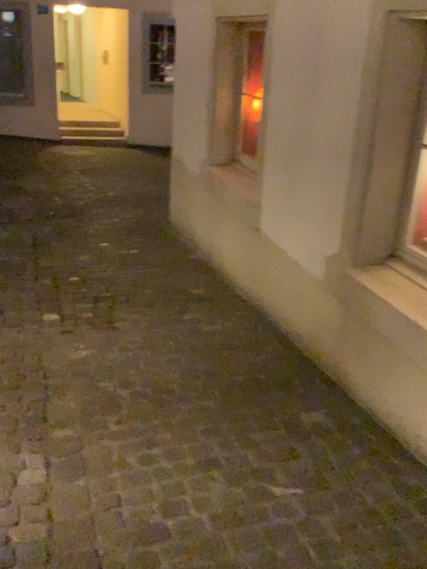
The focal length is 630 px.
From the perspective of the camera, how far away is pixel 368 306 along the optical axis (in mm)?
2562

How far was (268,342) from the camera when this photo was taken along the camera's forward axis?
339 centimetres

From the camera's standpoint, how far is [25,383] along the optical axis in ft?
9.53

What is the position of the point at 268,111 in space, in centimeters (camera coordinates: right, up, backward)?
(32, 100, -363)

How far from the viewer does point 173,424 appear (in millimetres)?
2549

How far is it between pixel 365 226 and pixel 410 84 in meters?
0.60

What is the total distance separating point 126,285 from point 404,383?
2435mm

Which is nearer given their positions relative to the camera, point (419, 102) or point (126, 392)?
point (419, 102)

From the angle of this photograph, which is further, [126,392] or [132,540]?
[126,392]

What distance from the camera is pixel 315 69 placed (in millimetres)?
3002

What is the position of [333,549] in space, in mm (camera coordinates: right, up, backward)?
(349, -771, -1829)

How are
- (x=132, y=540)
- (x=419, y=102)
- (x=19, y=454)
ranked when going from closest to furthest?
(x=132, y=540), (x=19, y=454), (x=419, y=102)

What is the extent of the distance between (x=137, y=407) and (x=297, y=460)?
2.50 feet

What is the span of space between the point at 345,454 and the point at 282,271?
141 cm

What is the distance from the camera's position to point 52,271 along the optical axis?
15.3ft

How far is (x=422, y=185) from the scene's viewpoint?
8.85 feet

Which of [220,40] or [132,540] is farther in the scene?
[220,40]

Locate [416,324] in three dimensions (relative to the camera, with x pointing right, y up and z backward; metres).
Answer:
(0.73, -0.14, -2.24)

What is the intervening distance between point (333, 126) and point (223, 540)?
185cm

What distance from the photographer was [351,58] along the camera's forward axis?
104 inches

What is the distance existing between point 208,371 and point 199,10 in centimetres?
298

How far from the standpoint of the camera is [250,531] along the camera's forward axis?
75.1 inches

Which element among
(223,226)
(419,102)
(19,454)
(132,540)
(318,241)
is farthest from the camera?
(223,226)
